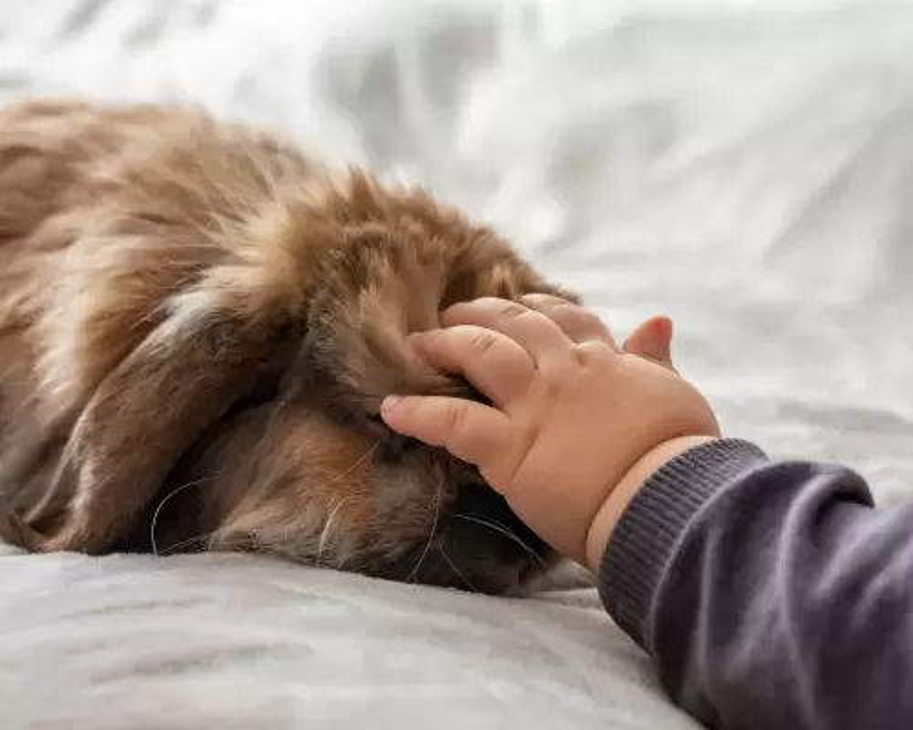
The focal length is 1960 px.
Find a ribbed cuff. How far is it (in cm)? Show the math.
Location: (663, 526)
Edge pixels: (607, 610), (729, 438)
Size in the image = √((729 - 607)² + (610 - 438)²) = 211 px
True size ≈ 5.6 cm
Distance = focal length × true size / size in the image = 1960 × 5.6 / 211 = 52.0 cm
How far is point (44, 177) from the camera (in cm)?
69.5
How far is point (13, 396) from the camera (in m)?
0.628
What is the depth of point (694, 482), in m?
0.519
